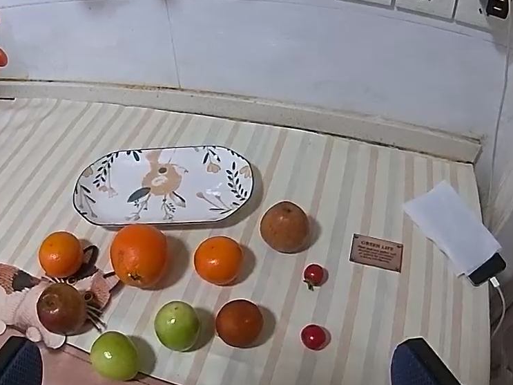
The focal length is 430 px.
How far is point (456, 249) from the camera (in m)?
0.538
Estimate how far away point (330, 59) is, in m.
0.623
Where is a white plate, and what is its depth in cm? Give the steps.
Location: (173, 184)
Edges: (74, 190), (252, 182)
Size in pixels = sqrt((252 - 74)^2 + (190 - 182)^2) = 178 px
Real size ≈ 27.8 cm
Distance = focal length * real size / size in pixels = 430 * 27.8 / 178 = 67.2 cm
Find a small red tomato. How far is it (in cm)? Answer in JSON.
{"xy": [315, 337], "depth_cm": 47.7}
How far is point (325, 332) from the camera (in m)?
0.496
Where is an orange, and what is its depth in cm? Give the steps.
Location: (219, 256)
Edges: (210, 282), (224, 236)
Size in pixels = sqrt((224 - 210)^2 + (282 - 236)^2) = 48 px
Real size ≈ 6.0 cm
Distance = focal length * real size / size in pixels = 430 * 6.0 / 48 = 53.8 cm
